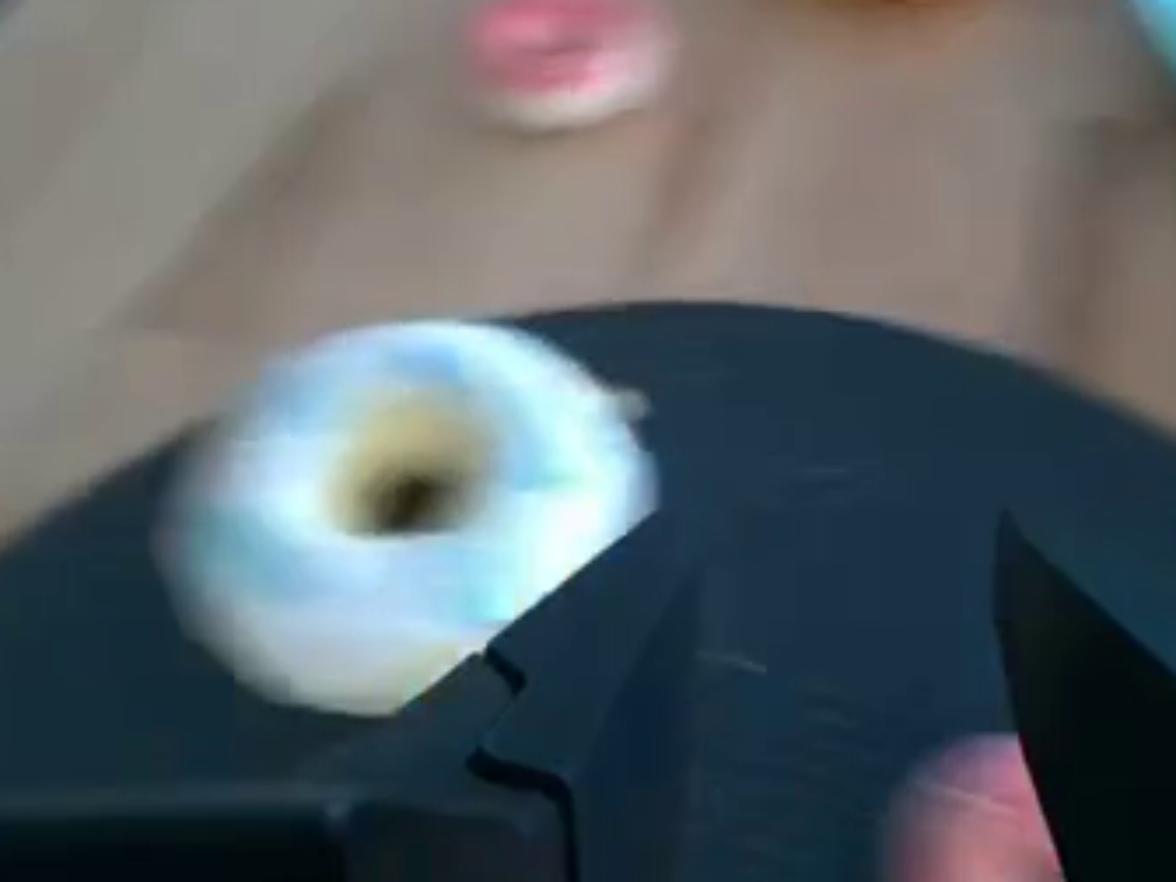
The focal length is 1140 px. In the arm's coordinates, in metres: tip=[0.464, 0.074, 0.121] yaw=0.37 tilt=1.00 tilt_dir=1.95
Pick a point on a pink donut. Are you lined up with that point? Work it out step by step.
Pink donut: at (967, 845)
Where the gripper would land if lowered vertically: (824, 840)
Error right in the picture ~ 0.021 m
Error up in the picture ~ -0.008 m
Picture right, in the arm's axes = (cos(yaw), sin(yaw)) = (cos(0.37), sin(0.37)) = (0.932, 0.362)
Picture up, in the arm's axes = (-sin(yaw), cos(yaw)) = (-0.362, 0.932)
Move = error right * picture right + error up * picture up = 0.021 * (0.932, 0.362) + (-0.008) * (-0.362, 0.932) = (0.022, 0.000) m
Goal = tip + move = (0.464, 0.074) + (0.022, 0.000) = (0.486, 0.074) m
Length of the move = sqrt(0.022**2 + 0.000**2) = 0.022 m
Lined up (within 0.02 m)? 0.022 >= 0.02, so no
